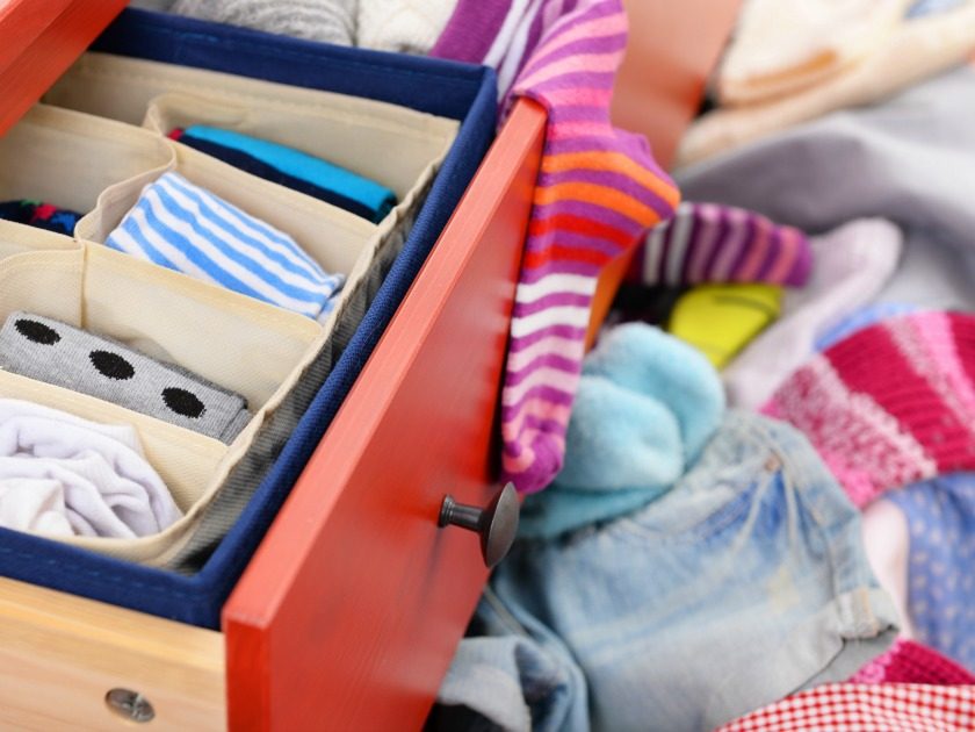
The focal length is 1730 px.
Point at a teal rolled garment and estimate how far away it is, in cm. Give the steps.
Pixel: (304, 166)
Edge pixels: (188, 127), (395, 203)
Apparent span = sqrt((395 - 188)^2 + (203 - 127)^2) = 221 px
True span: about 9.9 cm
Depth = focal length * true span / apparent span = 1730 * 9.9 / 221 = 77.5 cm
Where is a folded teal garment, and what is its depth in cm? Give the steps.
Pixel: (627, 430)
Edge pixels: (550, 537), (690, 346)
Apparent span = sqrt((690 - 550)^2 + (537 - 346)^2) = 237 px
True span: about 12.8 cm
Depth = focal length * true span / apparent span = 1730 * 12.8 / 237 = 93.4 cm
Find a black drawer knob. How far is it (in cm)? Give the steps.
Pixel: (486, 522)
Edge pixels: (440, 507), (517, 532)
Apparent span = sqrt((517 - 440)^2 + (532 - 507)^2) = 81 px
True span: about 3.3 cm
Depth = focal length * true span / apparent span = 1730 * 3.3 / 81 = 70.5 cm
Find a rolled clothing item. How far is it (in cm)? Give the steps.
Pixel: (223, 246)
Edge pixels: (132, 209), (334, 293)
Apparent span = sqrt((334 - 132)^2 + (293 - 209)^2) = 219 px
True span: about 9.2 cm
Depth = focal length * true span / apparent span = 1730 * 9.2 / 219 = 72.7 cm
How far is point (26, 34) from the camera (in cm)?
68.8
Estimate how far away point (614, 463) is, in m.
0.917
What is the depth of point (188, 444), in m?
0.647
